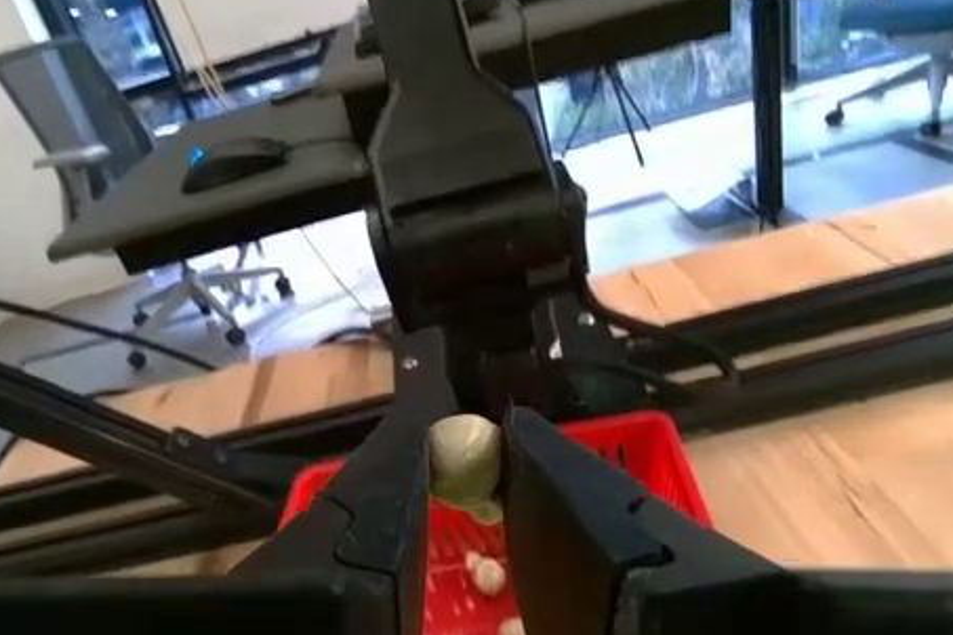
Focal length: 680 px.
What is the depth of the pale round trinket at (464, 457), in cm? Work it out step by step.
Actual span ≈ 1.4 cm
Edge pixels: (464, 415), (464, 509)
Span in the image = 509 − 415 = 94 px
Distance from the camera = focal length × actual span / span in the image = 680 × 1.4 / 94 = 10.1 cm
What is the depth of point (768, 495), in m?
0.284
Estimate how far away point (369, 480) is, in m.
0.078
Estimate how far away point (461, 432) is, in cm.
10.2
